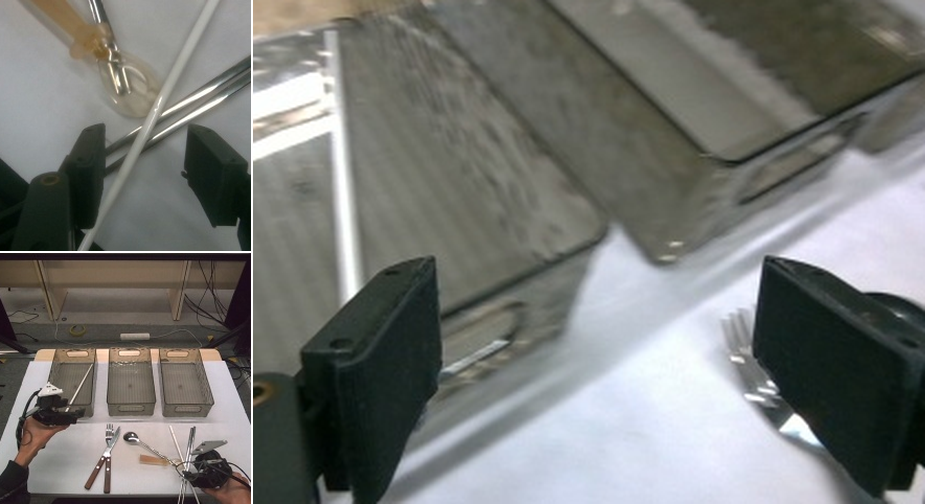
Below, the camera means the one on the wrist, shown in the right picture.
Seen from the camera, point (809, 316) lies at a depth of nine centimetres.
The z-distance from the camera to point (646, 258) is twenty-four centimetres.
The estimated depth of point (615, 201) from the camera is twenty-four centimetres.
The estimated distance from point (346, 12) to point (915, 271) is thirty-eight centimetres.
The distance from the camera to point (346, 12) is thirty centimetres.
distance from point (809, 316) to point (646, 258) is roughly sixteen centimetres
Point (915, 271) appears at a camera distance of twenty-seven centimetres.
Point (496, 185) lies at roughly twenty-two centimetres from the camera.
